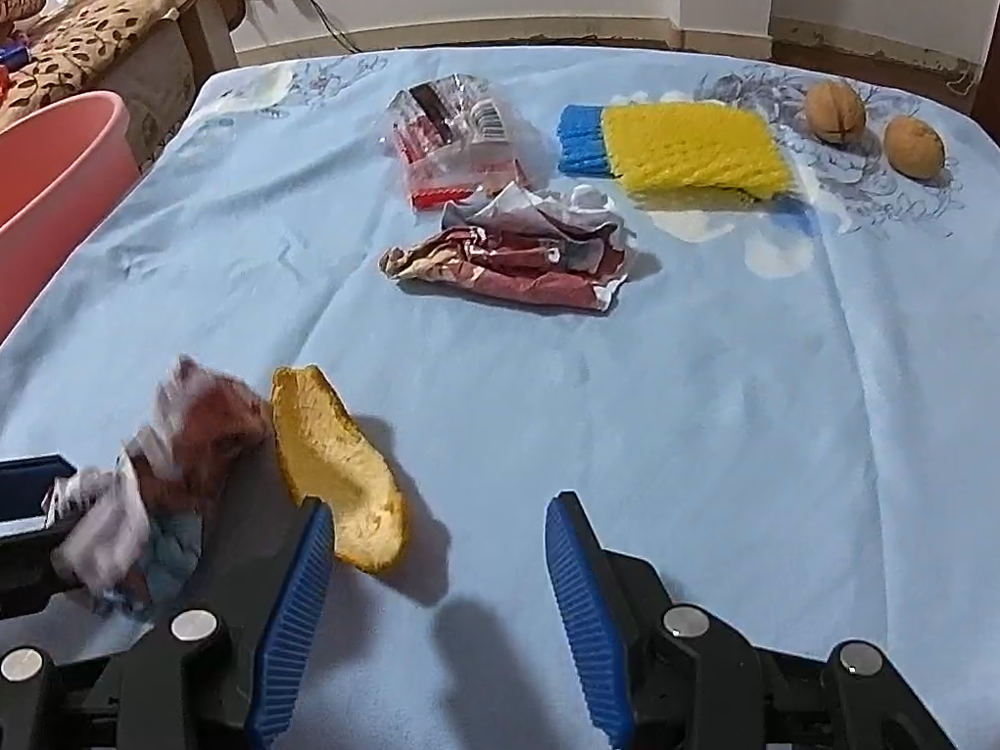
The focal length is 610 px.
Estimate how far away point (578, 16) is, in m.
1.514
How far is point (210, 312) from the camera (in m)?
0.235
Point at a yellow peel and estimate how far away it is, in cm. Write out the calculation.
Position in the image: (342, 468)
Edge pixels: (292, 499), (370, 442)
Size in the image = √((370 - 292)² + (499 - 442)²) = 97 px
Real size ≈ 2.8 cm
Depth = focal length · real size / size in the image = 610 · 2.8 / 97 = 17.6 cm
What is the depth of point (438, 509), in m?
0.167
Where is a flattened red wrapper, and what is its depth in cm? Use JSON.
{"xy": [517, 258], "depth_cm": 20.7}
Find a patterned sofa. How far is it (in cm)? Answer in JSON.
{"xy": [76, 38], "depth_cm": 61.9}
